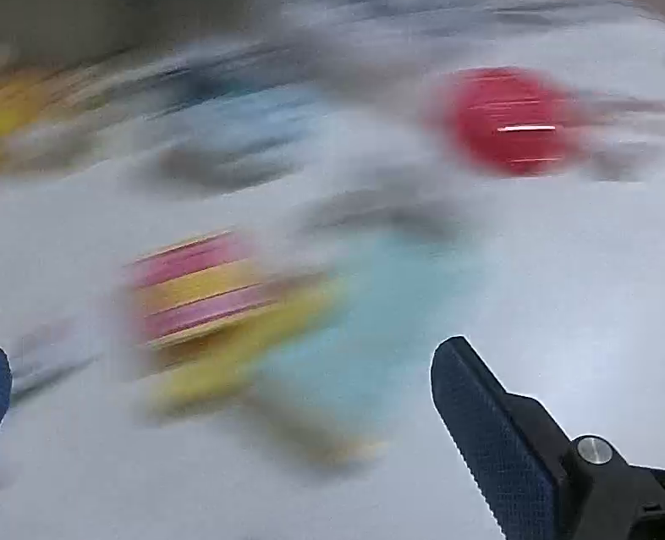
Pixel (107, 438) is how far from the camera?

196 millimetres, roughly.

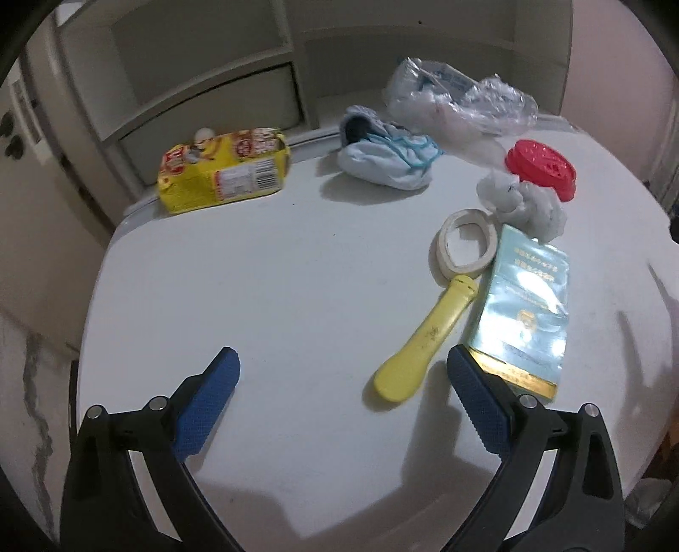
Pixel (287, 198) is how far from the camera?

198 millimetres, roughly.

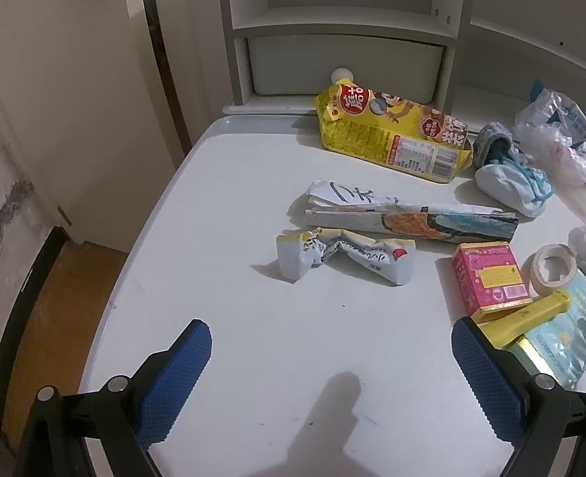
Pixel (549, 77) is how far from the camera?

309 millimetres, roughly.

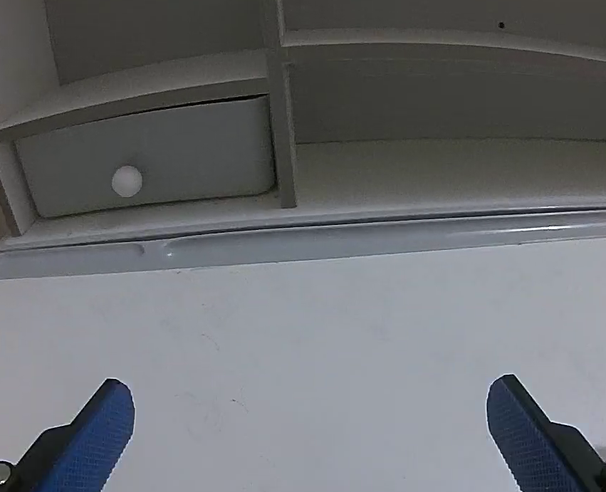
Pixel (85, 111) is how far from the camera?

291 millimetres, roughly.

